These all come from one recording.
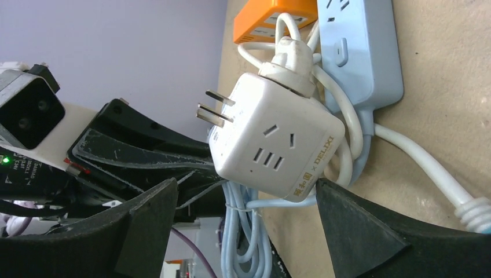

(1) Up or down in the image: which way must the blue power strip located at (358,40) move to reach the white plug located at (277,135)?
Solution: down
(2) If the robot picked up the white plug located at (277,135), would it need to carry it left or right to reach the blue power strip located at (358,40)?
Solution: right
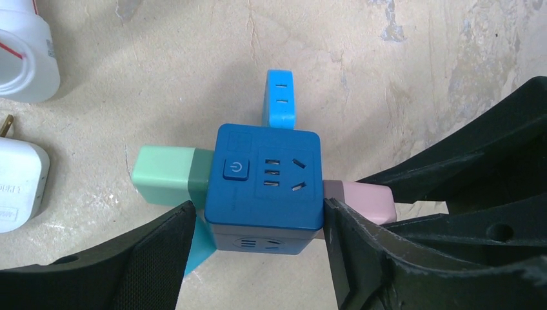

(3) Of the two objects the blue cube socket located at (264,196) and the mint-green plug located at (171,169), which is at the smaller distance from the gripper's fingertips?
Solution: blue cube socket
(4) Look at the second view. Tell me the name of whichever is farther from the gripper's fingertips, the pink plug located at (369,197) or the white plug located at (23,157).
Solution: white plug
